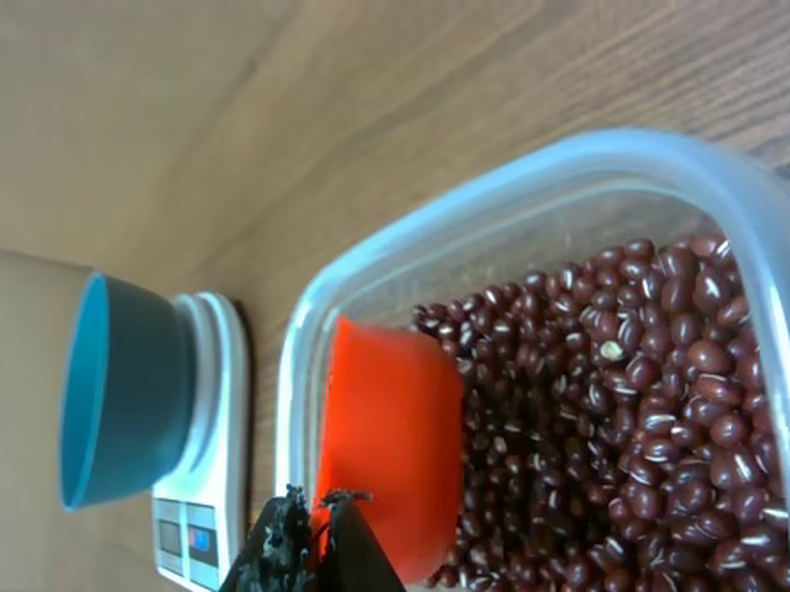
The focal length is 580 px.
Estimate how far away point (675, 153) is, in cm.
9.9
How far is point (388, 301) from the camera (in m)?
0.193
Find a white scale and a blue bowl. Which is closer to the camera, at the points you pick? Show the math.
White scale: at (200, 491), depth ≈ 39.8 cm
Blue bowl: at (128, 383), depth ≈ 35.0 cm
Comparison: 35.0 < 39.8
Closer: blue bowl
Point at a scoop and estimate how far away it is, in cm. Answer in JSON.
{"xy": [394, 393], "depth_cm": 12.6}
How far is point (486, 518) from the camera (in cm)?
17.1
